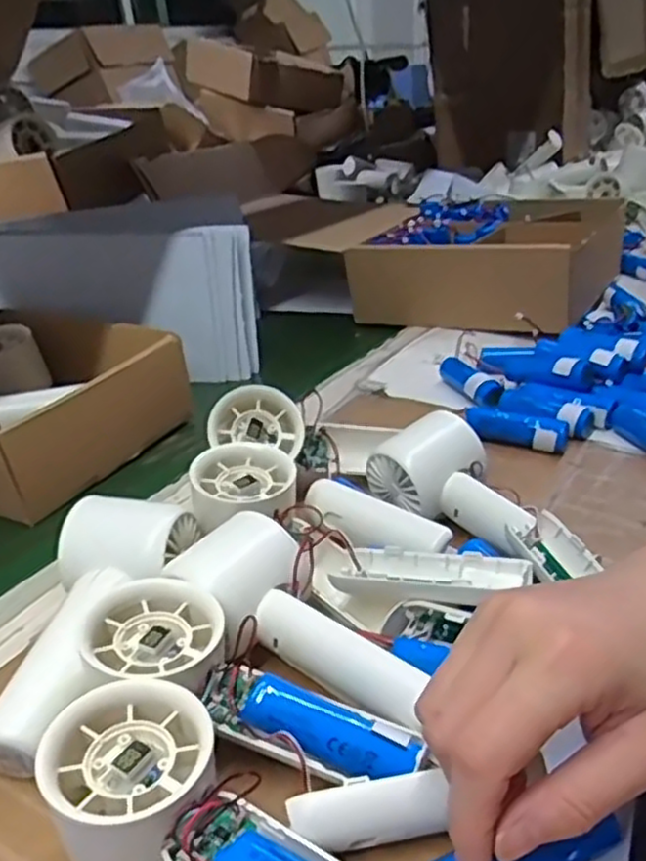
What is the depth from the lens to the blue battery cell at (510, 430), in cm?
52.1
